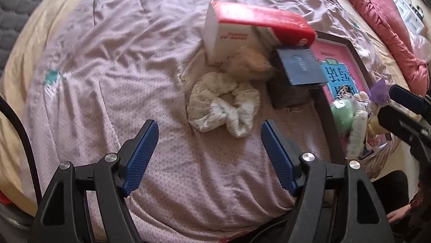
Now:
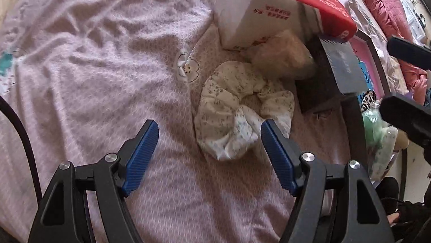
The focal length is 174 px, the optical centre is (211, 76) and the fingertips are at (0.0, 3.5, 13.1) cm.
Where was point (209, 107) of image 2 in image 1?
[195, 99]
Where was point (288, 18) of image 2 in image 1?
[247, 38]
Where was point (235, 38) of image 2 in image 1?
[214, 57]
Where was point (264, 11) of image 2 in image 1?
[227, 37]
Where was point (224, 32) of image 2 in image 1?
[208, 53]
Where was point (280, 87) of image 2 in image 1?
[249, 86]
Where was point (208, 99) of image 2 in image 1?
[194, 95]
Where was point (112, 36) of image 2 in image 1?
[134, 60]
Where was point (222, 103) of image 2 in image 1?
[203, 97]
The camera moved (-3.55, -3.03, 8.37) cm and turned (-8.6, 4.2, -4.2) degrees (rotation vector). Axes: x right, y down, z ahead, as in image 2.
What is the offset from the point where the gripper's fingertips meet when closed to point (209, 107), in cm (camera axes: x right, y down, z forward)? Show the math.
Match in image 1: (195, 99)
Lens distortion: small
Corrected for the turn = (195, 99) rotated by (8.6, -4.2, 4.2) degrees = (182, 71)
Parallax in y = 71 − 107 = -36 px
Pixels from centre = 71 − 76 = -5 px
Depth = (focal length × move down − pixels from centre × move ahead) / parallax = (174 × (-3.03) − (-5) × 8.37) / (-36) = (-527.22 − (-41.85)) / (-36) = -485.37 / (-36) = 13.5 cm
Right of the camera = (x − centre x) × depth / focal length = (209 − 211) × 13.5 / 174 = -0.2 cm
Down from the camera = (y − centre y) × depth / focal length = (107 − 76) × 13.5 / 174 = 2.4 cm
From the fingertips = (right, down, depth) − fingertips = (-0.2, 2.4, 13.5) − (0.0, 3.5, 13.1) = (-0.2, -1.1, 0.4) cm
If I closed now, would that point be between the fingertips? maybe
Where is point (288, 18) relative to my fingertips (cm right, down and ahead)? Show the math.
Match in image 1: (247, 38)
Lens distortion: too large to triangulate
Depth ≈ 14.8 cm
Right of the camera ≈ 7.3 cm
Down from the camera ≈ -5.4 cm
From the fingertips = (right, down, depth) − fingertips = (7.3, -5.4, 14.8) − (0.0, 3.5, 13.1) = (7.3, -8.9, 1.7) cm
If I closed now, would that point be between the fingertips? no
